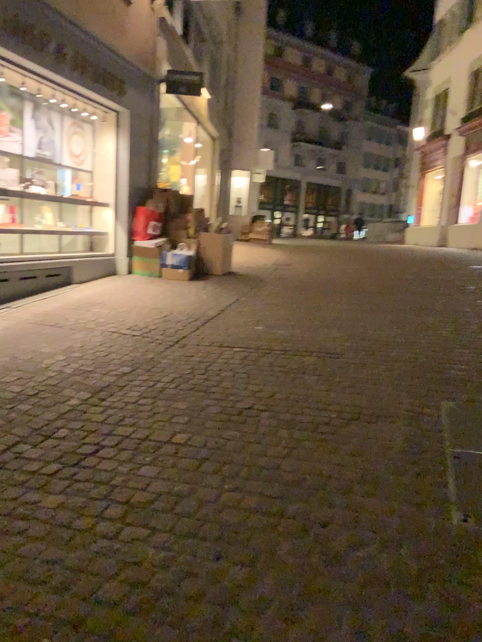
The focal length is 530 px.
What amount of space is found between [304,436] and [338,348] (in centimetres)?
160

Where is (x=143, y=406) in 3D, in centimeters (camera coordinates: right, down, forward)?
(-58, 56, 321)

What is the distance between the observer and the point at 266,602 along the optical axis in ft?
5.49

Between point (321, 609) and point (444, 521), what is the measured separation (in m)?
0.69

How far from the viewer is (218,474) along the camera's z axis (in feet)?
8.00

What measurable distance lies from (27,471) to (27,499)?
0.25 m

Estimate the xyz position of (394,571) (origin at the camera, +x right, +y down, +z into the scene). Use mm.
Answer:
(515, 863, 1787)

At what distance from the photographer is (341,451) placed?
8.57ft

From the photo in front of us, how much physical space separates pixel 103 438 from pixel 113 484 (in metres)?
0.47

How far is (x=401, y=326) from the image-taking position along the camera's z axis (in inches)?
193

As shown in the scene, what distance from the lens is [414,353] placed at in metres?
4.09

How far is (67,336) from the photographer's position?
4516 mm

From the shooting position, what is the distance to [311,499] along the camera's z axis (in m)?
2.22

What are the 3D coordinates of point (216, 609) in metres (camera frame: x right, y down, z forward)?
(-0.07, 0.91, 1.64)

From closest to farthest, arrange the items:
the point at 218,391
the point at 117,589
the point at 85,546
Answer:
1. the point at 117,589
2. the point at 85,546
3. the point at 218,391

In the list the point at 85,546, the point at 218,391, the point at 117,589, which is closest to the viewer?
the point at 117,589

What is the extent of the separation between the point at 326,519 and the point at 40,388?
2.15 m

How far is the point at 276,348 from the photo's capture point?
4297mm

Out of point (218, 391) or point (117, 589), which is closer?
point (117, 589)

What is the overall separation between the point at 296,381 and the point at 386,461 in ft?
3.76

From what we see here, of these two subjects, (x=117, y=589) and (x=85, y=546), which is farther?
(x=85, y=546)

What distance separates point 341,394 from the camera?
335 centimetres
